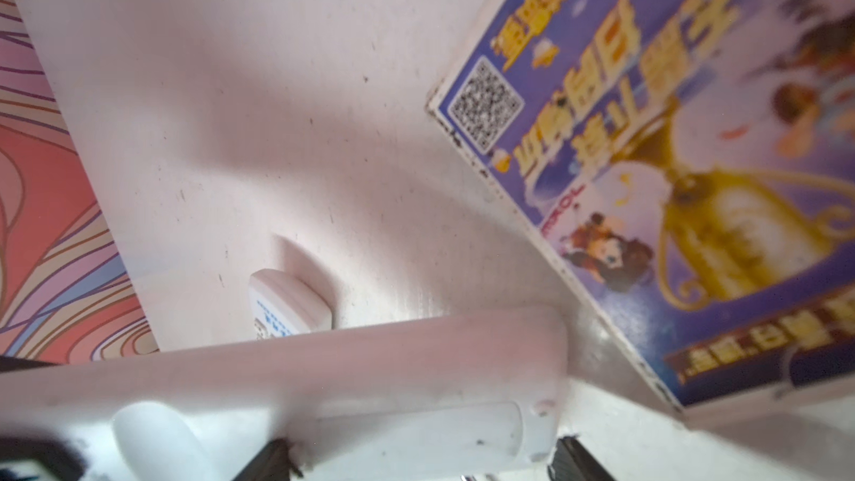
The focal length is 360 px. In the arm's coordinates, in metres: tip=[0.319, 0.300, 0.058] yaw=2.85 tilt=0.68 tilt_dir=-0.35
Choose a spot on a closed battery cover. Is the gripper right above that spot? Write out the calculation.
Closed battery cover: at (416, 428)
Going straight down, the gripper lands at: (417, 458)
Error right in the picture ≈ -0.001 m
Error up in the picture ≈ 0.009 m
Picture right, in the arm's axes = (cos(yaw), sin(yaw)) = (cos(2.85), sin(2.85)) = (-0.958, 0.287)
Picture up, in the arm's axes = (-sin(yaw), cos(yaw)) = (-0.287, -0.958)
Move = error right × picture right + error up × picture up = -0.001 × (-0.958, 0.287) + 0.009 × (-0.287, -0.958) = (-0.002, -0.009) m
Target = tip + move = (0.319, 0.300) + (-0.002, -0.009) = (0.317, 0.291) m
Distance to move = √((-0.002)² + (-0.009)²) = 0.009 m
Lined up (within 0.02 m)? 0.009 < 0.02, so yes
